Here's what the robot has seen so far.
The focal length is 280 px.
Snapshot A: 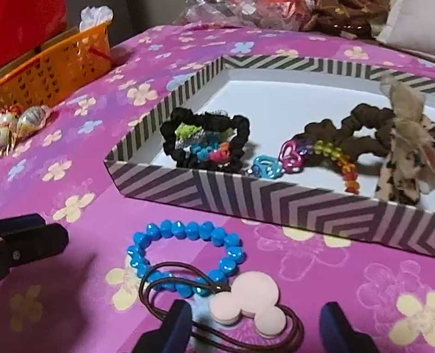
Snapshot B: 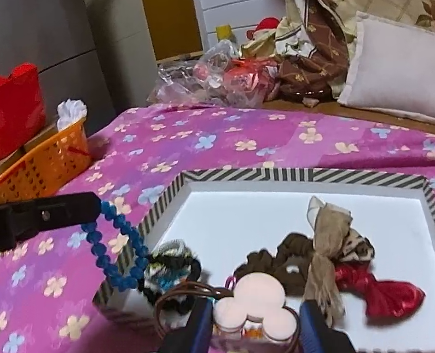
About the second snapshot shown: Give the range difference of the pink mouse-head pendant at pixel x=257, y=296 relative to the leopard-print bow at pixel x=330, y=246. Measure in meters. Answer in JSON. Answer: {"answer_m": -0.090}
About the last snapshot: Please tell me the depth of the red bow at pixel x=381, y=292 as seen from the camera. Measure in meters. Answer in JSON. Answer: {"answer_m": 0.175}
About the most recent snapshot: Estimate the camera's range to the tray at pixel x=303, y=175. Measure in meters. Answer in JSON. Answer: {"answer_m": 0.339}
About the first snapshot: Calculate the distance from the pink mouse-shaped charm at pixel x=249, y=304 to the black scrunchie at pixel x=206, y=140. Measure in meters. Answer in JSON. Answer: {"answer_m": 0.141}
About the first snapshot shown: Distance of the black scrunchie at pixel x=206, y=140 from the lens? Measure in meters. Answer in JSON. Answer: {"answer_m": 0.229}
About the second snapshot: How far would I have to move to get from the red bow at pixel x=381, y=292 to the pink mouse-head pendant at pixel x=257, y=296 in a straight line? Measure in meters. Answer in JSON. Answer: {"answer_m": 0.128}
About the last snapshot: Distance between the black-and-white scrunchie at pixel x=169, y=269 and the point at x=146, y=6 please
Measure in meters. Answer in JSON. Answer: {"answer_m": 1.466}
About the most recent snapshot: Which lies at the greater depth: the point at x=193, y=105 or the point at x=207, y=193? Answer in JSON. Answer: {"answer": "point at x=193, y=105"}
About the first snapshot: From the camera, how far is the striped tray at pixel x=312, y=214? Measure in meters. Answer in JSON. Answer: {"answer_m": 0.144}
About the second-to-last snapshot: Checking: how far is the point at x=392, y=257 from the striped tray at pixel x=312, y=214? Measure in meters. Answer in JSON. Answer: {"answer_m": 0.055}
